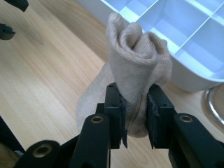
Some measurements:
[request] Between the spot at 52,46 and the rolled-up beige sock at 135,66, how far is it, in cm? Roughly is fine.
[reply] 22 cm
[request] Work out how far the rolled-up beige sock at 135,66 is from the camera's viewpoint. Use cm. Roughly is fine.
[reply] 8 cm
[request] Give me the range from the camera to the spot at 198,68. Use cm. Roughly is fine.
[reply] 21 cm
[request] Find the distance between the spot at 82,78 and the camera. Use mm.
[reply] 239 mm
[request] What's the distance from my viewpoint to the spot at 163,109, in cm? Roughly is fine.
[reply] 7 cm
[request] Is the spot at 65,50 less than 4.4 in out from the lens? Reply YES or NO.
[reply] NO
